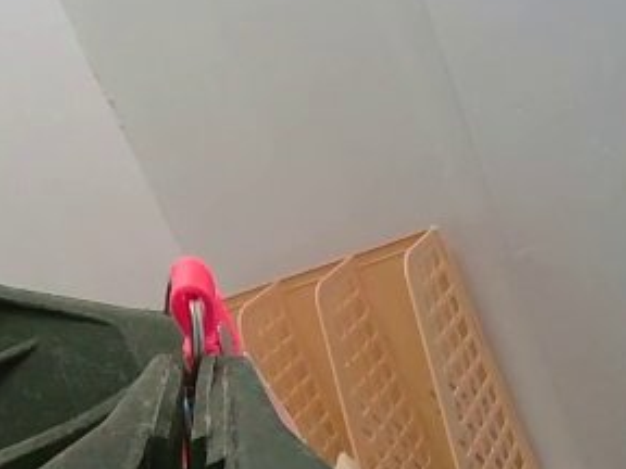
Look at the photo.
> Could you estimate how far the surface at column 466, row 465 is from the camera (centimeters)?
63.6
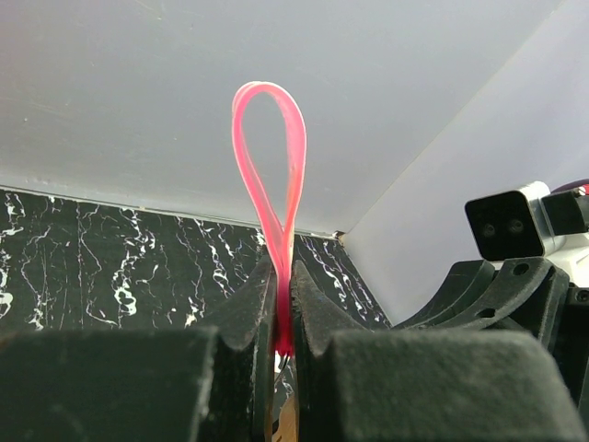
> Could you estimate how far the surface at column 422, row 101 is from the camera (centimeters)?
72.5
